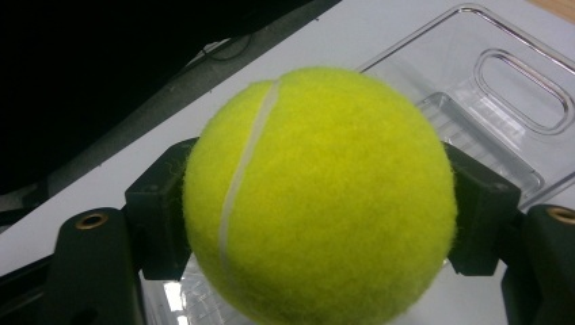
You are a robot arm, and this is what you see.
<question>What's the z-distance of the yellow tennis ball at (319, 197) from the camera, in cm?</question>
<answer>5.7 centimetres</answer>
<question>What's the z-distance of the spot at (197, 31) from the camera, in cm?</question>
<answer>117.6 centimetres</answer>
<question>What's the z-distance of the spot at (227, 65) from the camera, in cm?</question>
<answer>123.5 centimetres</answer>
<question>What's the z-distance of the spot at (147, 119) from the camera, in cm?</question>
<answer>122.5 centimetres</answer>
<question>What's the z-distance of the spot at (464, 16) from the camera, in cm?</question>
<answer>17.2 centimetres</answer>
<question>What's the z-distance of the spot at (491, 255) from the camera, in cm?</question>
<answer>7.5 centimetres</answer>
